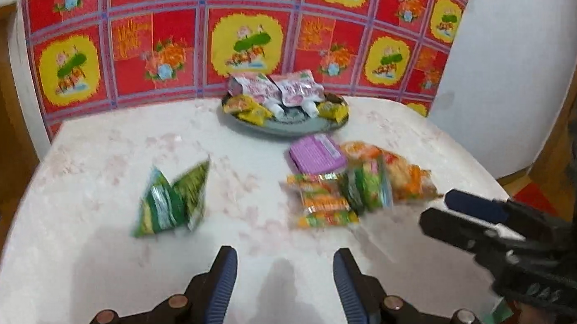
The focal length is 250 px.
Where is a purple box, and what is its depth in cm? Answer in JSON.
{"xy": [315, 153], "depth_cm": 25.1}
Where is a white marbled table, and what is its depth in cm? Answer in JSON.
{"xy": [128, 277], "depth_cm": 14.4}
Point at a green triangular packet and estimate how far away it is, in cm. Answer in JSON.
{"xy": [174, 201], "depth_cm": 16.5}
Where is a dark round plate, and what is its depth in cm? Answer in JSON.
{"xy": [252, 125], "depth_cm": 27.6}
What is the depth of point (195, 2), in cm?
27.3
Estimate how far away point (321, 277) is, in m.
0.169
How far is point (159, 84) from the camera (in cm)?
33.9
